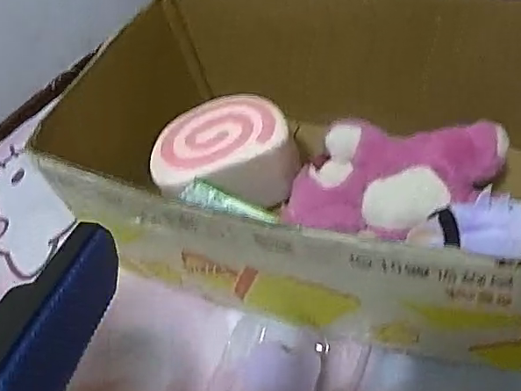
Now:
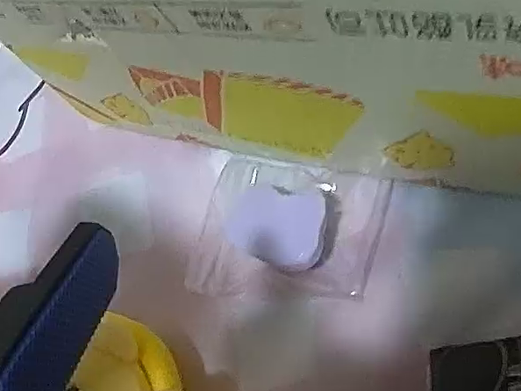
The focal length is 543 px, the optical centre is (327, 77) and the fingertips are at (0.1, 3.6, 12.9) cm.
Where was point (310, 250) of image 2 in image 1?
out of view
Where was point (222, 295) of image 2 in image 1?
out of view
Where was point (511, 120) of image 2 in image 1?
[462, 321]
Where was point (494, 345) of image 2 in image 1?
out of view
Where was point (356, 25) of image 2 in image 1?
[368, 264]
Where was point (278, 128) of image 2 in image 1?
[290, 306]
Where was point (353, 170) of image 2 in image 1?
[342, 337]
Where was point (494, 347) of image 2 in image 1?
out of view
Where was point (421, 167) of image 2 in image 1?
[394, 341]
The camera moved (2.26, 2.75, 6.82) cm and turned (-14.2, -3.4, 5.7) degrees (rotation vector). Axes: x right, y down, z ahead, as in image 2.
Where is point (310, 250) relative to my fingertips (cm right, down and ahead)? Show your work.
Match in image 1: out of view, so can't triangulate
Estimated depth ≈ 18.0 cm
Right of the camera ≈ -0.6 cm
Down from the camera ≈ 5.9 cm
Offset = (right, down, depth) - fingertips = (-0.6, 5.9, 18.0) - (0.1, 3.6, 12.9) = (-0.7, 2.3, 5.1) cm
Between the fingers? no
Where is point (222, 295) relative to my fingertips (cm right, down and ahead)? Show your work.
Match in image 1: out of view, so can't triangulate
Estimated depth ≈ 19.3 cm
Right of the camera ≈ -4.0 cm
Down from the camera ≈ 8.3 cm
Offset = (right, down, depth) - fingertips = (-4.0, 8.3, 19.3) - (0.1, 3.6, 12.9) = (-4.1, 4.7, 6.4) cm
Between the fingers? no
